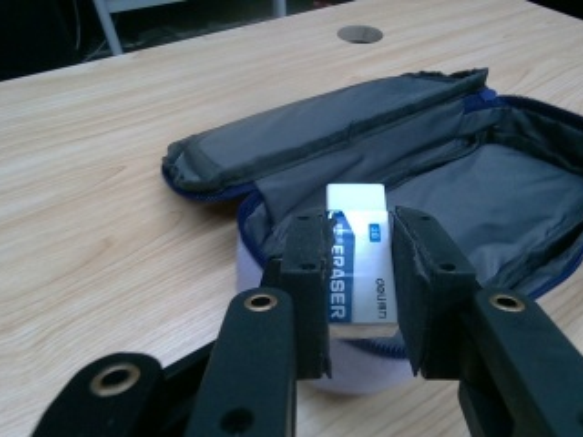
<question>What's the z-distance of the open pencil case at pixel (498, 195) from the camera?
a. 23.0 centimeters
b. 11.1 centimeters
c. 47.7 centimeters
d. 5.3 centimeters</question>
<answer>a</answer>
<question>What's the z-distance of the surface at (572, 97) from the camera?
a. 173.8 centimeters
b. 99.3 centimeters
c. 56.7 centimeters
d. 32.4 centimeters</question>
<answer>d</answer>
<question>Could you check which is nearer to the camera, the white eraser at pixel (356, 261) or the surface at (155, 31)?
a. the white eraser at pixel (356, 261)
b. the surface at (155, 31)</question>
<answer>a</answer>
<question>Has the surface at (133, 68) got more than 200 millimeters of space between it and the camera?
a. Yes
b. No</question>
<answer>a</answer>
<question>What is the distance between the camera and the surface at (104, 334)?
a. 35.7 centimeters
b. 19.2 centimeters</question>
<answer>b</answer>
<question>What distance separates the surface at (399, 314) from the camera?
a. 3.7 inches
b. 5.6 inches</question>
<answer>a</answer>
